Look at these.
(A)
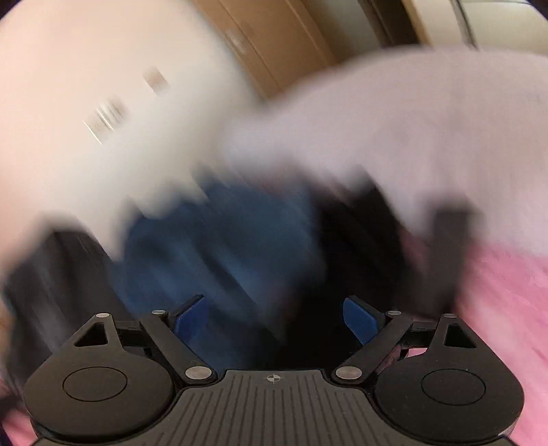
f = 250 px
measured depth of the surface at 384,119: 13.4 in
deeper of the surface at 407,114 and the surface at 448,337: The surface at 407,114
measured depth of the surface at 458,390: 1.6 in
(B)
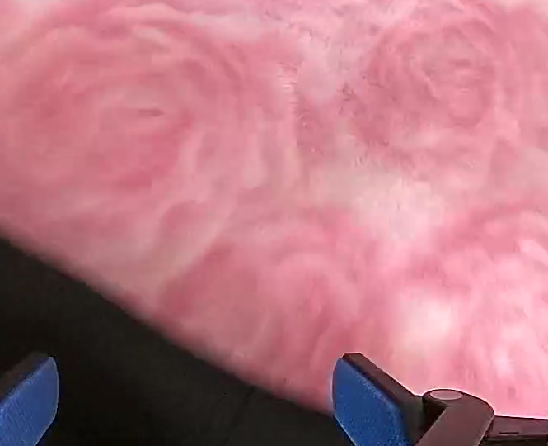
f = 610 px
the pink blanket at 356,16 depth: 10.3 in
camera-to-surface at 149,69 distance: 9.3 in
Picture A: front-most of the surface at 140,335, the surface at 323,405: The surface at 323,405
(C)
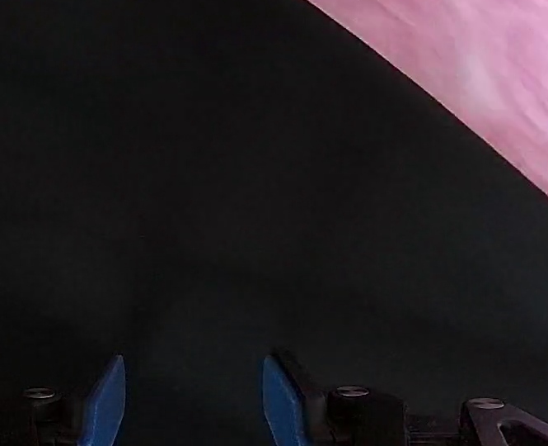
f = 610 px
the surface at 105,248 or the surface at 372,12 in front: The surface at 105,248
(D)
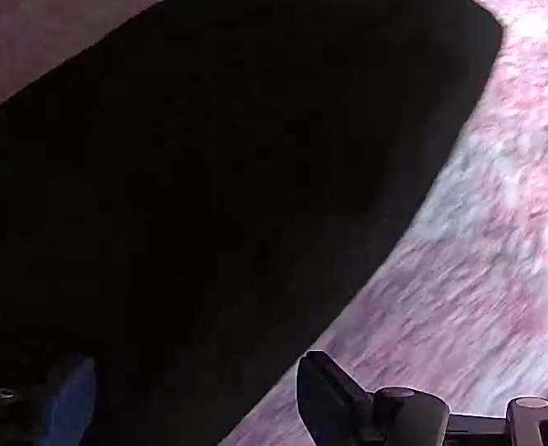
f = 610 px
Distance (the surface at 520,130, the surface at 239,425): 7.9 in
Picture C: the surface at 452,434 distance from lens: 3.7 in
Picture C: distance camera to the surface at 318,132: 9.4 in
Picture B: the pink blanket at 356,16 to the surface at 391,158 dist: 2.7 in
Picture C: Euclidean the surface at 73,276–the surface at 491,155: 7.2 in
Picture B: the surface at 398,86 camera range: 9.9 in
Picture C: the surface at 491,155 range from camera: 10.4 in
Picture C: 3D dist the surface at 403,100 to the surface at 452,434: 7.4 in
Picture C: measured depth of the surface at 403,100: 10.2 in
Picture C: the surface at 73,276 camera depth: 7.7 in
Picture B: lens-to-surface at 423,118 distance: 9.8 in
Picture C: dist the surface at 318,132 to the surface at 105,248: 3.6 in
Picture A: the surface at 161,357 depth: 2.6 in
